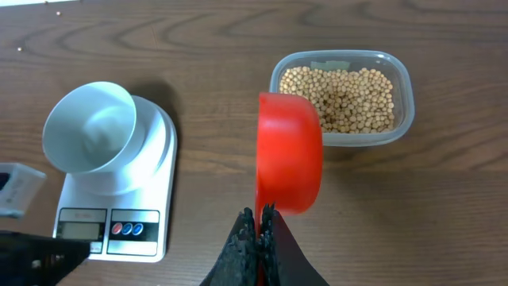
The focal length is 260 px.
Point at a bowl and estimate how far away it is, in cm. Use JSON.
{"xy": [88, 128], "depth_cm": 35.5}
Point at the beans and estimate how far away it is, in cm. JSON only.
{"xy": [341, 98], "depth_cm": 32.0}
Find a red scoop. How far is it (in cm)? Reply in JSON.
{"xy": [290, 151], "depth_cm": 10.8}
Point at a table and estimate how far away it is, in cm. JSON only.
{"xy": [444, 214], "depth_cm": 30.7}
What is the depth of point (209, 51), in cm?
42.9
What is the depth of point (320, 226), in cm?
31.9
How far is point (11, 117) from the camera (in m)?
0.428
